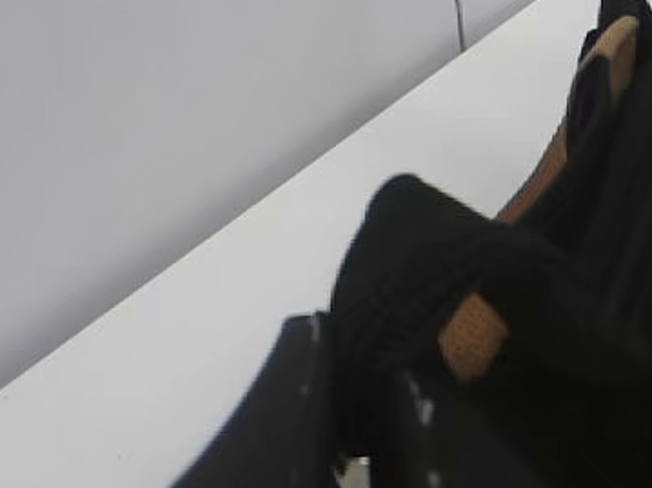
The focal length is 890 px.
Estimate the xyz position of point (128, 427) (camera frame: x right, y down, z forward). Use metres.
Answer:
(-0.089, 0.082, 0.417)

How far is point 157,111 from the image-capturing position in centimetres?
48.2

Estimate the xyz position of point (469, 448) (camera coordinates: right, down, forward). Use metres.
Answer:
(0.014, 0.019, 0.088)

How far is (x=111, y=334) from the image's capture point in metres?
0.460

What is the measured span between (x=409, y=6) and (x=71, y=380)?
312mm

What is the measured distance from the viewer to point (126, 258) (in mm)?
515

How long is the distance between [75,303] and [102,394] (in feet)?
0.285

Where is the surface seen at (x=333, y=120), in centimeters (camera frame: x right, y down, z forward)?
(0.5, -8.0, 57.3)

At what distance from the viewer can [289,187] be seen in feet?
1.719

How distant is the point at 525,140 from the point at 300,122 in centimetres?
13.9

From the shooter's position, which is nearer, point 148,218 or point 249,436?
point 249,436

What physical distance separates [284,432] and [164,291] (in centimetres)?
39.5

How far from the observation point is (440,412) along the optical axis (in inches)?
3.69

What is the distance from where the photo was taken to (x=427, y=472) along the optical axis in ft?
0.269

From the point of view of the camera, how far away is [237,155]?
53.4cm

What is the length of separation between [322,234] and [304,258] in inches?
0.79

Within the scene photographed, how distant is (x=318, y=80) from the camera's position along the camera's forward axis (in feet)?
1.803

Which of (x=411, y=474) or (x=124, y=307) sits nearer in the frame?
(x=411, y=474)

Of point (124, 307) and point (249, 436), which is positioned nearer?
point (249, 436)

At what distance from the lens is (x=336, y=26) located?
539 millimetres

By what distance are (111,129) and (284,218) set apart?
0.351 ft
